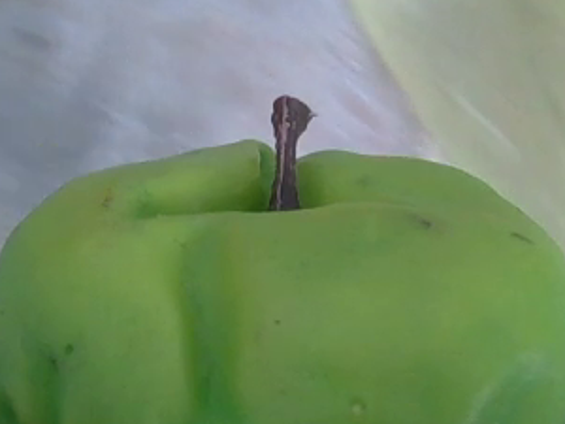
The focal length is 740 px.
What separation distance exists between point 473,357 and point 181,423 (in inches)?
1.01

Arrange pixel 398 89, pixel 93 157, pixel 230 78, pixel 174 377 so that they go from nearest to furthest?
pixel 174 377
pixel 93 157
pixel 230 78
pixel 398 89

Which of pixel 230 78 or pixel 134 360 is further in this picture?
pixel 230 78

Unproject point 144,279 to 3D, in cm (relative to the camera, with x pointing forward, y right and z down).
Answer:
(7.1, -1.3, 0.6)

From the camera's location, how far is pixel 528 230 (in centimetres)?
8.0

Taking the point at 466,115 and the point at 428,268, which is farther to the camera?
the point at 466,115

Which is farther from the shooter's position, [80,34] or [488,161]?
[488,161]

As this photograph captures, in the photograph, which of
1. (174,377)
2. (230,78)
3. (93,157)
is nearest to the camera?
(174,377)

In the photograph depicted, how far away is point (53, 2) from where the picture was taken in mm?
187

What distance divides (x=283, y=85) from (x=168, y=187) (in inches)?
5.05

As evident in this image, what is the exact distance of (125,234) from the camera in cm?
7.5

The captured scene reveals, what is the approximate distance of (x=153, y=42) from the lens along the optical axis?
197 millimetres

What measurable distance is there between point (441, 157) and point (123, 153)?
10.0cm

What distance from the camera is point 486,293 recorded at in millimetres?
70

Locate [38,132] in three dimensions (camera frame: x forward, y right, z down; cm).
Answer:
(18.0, -6.0, -2.0)

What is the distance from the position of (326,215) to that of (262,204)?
0.067 ft

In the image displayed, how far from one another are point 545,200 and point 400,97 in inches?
2.43

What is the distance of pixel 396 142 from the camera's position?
8.88 inches

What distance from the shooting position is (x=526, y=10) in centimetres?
26.1

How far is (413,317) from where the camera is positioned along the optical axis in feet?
0.220

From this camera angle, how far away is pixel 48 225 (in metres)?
0.079

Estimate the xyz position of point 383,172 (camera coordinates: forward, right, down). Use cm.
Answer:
(9.3, 1.3, -0.5)

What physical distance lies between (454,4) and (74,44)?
130mm
